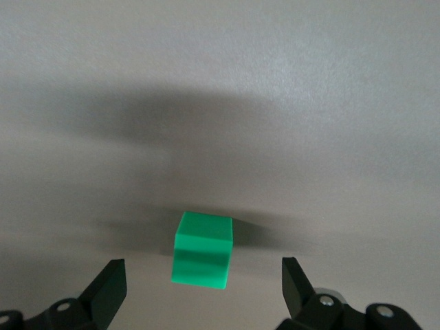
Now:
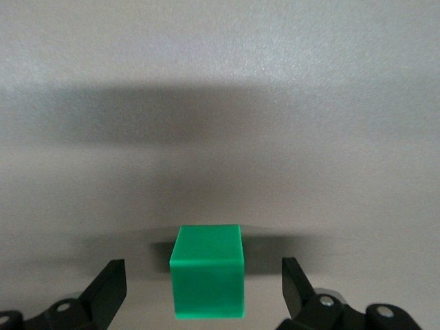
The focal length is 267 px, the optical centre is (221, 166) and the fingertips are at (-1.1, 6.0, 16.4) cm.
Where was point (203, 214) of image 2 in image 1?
[201, 198]
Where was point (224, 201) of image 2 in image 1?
[219, 190]
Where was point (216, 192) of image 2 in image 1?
[213, 181]
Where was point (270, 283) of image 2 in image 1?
[248, 260]
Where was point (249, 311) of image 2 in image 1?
[229, 283]
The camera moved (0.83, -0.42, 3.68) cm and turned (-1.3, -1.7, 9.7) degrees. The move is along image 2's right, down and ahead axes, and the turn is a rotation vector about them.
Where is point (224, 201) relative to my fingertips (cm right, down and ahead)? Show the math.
Match in image 1: (219, 190)
Lens distortion: small, but the point shifts too little to triangulate reliably
Depth by eye ≈ 14.7 cm
Right of the camera = (x − centre x) × depth / focal length = (224 − 221) × 14.7 / 267 = 0.2 cm
Down from the camera = (y − centre y) × depth / focal length = (201 − 166) × 14.7 / 267 = 1.9 cm
From the fingertips = (right, down, depth) − fingertips = (0.2, 1.9, 14.7) − (-1.1, 6.0, 16.4) = (1.3, -4.1, -1.7) cm
Is that point where the fingertips would close? no
